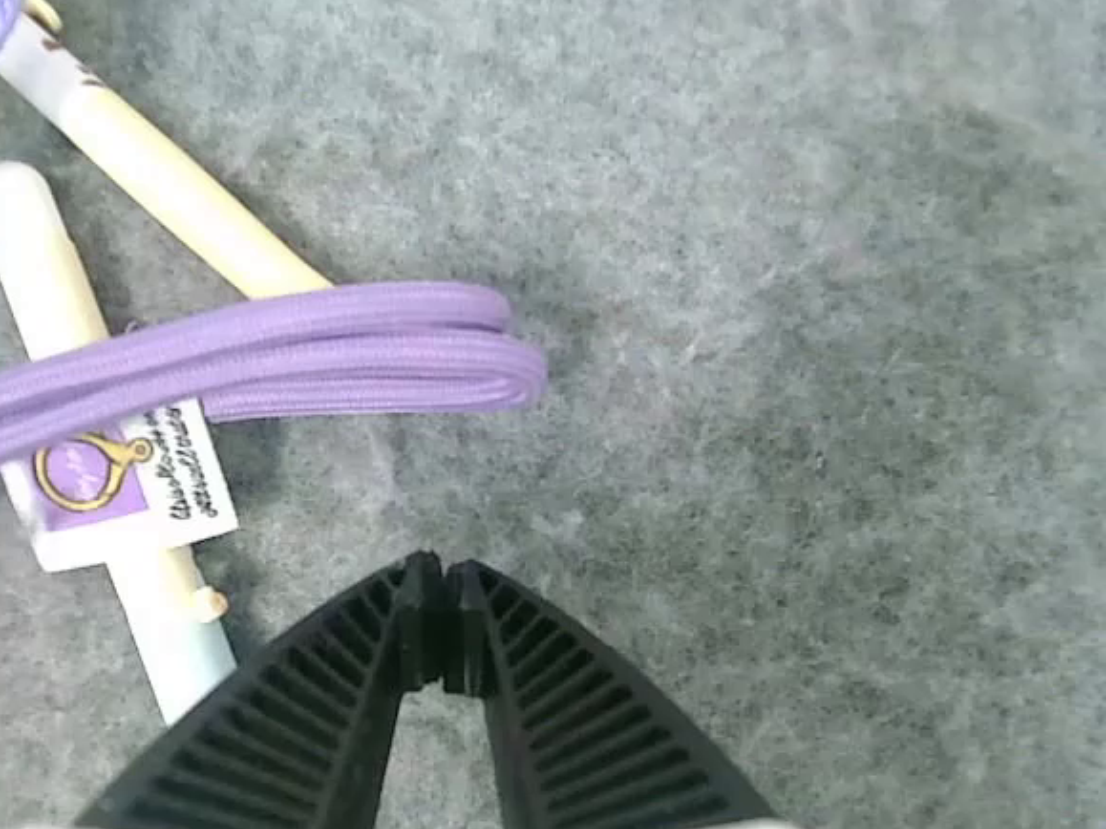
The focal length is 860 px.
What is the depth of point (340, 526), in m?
0.142
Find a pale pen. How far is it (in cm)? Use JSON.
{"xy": [67, 306], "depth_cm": 14.6}
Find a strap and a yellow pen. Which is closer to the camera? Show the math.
Strap: at (230, 373), depth ≈ 12.5 cm
Yellow pen: at (170, 180), depth ≈ 15.0 cm
Depths: 12.5 < 15.0
Closer: strap
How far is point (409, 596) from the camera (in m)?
0.118
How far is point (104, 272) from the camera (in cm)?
15.1
